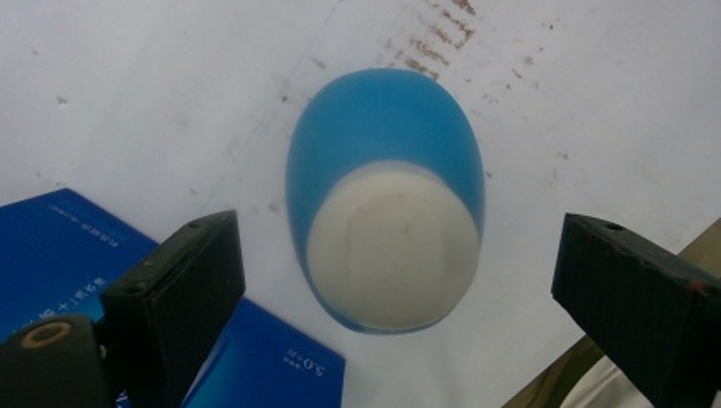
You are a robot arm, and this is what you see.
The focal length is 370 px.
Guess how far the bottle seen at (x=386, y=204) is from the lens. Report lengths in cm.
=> 6 centimeters
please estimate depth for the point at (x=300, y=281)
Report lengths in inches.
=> 11 inches
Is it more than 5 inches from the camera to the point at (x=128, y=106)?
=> Yes
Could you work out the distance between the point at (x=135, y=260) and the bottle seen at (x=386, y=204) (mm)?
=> 250 millimeters
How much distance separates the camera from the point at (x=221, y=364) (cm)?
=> 23 centimeters
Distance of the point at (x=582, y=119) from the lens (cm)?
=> 25 centimeters
